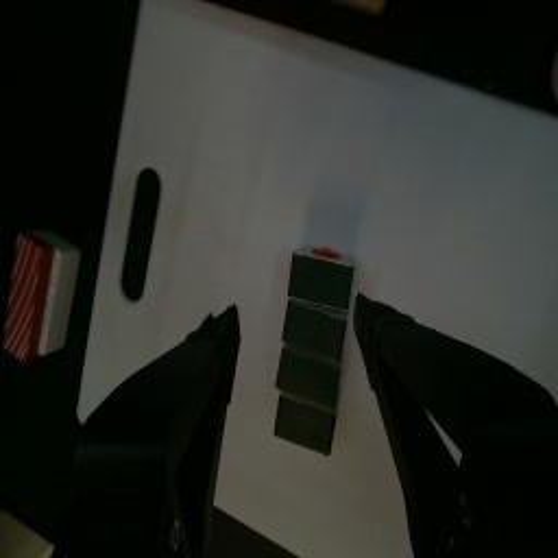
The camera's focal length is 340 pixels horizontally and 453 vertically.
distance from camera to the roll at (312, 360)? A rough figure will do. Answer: I'd estimate 10 inches.
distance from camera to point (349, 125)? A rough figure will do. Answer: I'd estimate 10 inches.
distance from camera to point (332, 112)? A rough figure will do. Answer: I'd estimate 10 inches.
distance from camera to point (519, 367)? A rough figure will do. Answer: I'd estimate 9 inches.
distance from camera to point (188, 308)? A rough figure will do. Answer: I'd estimate 12 inches.
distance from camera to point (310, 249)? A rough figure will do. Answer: I'd estimate 11 inches.
